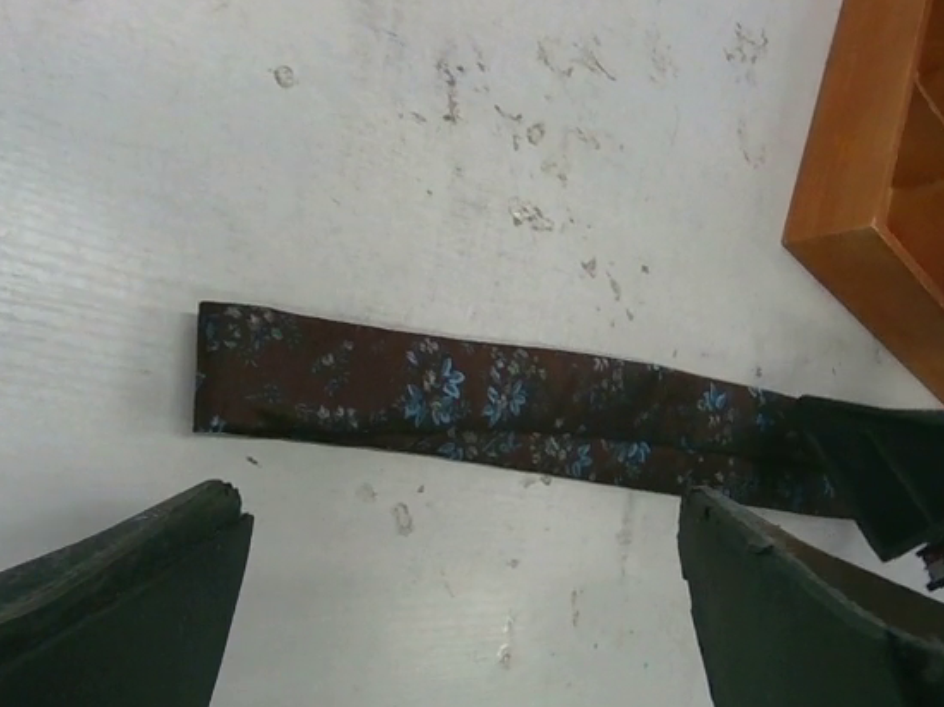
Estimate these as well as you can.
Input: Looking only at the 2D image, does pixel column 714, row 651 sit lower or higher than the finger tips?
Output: lower
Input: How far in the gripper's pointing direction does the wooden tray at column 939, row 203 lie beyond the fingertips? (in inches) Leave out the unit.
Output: 10.9
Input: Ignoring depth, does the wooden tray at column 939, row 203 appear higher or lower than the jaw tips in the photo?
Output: higher
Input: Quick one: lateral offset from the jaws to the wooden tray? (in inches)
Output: 10.2 right
